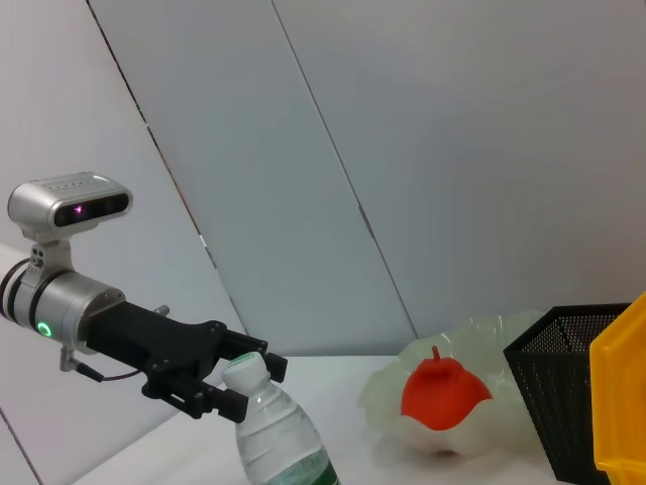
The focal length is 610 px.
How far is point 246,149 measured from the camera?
91.7cm

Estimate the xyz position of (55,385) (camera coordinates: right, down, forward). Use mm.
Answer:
(-414, 213, 931)

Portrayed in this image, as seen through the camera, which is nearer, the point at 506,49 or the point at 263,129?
the point at 506,49

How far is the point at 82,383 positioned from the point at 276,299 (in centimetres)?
32.6

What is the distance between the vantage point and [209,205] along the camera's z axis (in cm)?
105.2

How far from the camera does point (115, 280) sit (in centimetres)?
100.6

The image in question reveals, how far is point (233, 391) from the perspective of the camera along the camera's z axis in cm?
44.5

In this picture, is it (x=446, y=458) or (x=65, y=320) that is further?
(x=446, y=458)

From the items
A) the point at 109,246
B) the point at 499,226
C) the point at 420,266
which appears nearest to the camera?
the point at 499,226

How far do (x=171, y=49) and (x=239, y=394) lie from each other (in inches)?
26.10

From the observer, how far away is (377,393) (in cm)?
62.6

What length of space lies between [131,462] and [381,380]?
18.03 inches

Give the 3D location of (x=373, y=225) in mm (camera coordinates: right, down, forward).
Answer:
(59, -24, 808)

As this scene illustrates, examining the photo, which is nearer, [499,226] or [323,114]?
[499,226]

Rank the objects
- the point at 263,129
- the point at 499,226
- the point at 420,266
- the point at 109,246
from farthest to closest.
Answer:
the point at 109,246, the point at 263,129, the point at 420,266, the point at 499,226

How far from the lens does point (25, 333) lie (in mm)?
915

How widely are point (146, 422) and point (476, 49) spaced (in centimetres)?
77.0

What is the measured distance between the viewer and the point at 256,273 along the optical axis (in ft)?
3.416

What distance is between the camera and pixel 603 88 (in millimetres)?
544

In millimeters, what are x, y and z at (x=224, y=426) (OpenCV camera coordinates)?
(-148, 258, 868)

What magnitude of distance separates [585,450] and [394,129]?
0.415 meters

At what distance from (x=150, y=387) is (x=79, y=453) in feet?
1.889

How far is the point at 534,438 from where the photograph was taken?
52.4cm
